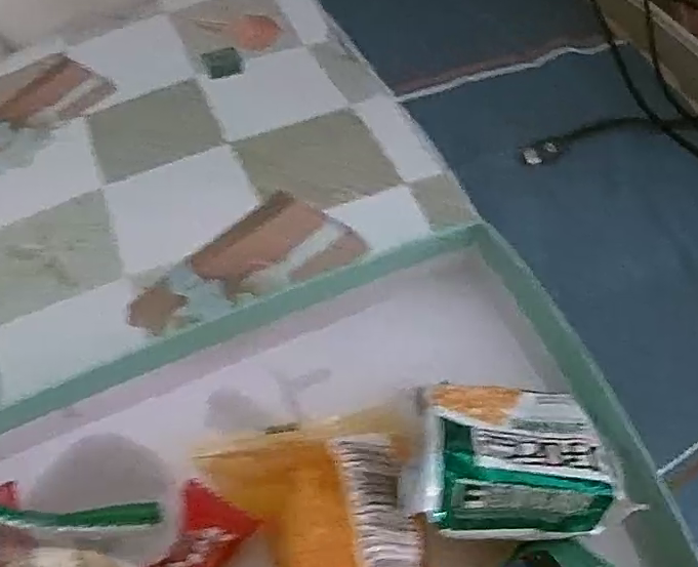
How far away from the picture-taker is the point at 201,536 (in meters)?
0.185

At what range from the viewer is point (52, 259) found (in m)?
0.265

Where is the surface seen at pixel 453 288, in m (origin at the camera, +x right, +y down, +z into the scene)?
(0.043, 0.002, 0.258)

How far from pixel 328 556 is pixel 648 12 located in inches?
14.45

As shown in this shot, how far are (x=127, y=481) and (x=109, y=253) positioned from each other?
0.350 feet

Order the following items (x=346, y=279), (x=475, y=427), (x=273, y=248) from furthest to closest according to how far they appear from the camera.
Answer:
(x=273, y=248)
(x=346, y=279)
(x=475, y=427)

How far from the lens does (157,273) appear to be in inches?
10.26

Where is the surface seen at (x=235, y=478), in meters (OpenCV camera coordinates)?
(-0.034, 0.060, 0.184)

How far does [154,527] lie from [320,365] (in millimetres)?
86

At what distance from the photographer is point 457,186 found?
11.60 inches

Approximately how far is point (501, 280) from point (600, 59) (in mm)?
208

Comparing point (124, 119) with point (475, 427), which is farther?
point (124, 119)

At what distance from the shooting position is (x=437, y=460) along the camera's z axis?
6.83 inches

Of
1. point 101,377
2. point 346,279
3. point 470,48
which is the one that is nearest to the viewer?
point 101,377

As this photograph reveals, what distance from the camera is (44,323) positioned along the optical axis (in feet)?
0.810

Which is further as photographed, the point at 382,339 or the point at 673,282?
the point at 673,282

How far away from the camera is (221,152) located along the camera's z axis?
0.301m

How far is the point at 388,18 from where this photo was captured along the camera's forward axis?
1.214ft

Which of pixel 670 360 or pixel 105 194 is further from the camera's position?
pixel 105 194

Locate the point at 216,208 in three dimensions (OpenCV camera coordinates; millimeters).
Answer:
(-59, -34, 280)

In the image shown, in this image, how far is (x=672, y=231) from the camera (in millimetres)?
287

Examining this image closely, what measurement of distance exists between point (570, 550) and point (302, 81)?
263 millimetres
